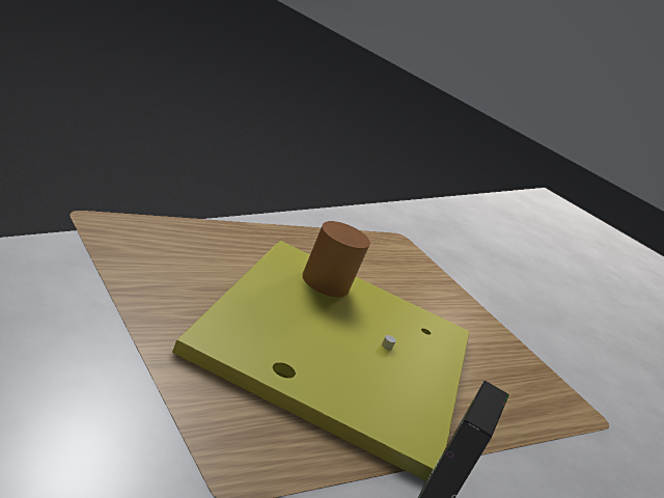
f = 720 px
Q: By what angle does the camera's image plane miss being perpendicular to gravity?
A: 66°
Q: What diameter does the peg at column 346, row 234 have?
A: 3.9 centimetres
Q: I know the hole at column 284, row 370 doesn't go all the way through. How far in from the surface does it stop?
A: 0.8 centimetres
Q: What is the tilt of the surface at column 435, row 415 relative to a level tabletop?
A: 0°
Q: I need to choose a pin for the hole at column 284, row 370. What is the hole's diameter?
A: 1.5 centimetres
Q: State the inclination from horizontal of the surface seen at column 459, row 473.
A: 90°
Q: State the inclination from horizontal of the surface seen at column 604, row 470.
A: 0°
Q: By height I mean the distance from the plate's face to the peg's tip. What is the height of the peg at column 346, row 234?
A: 4.4 centimetres
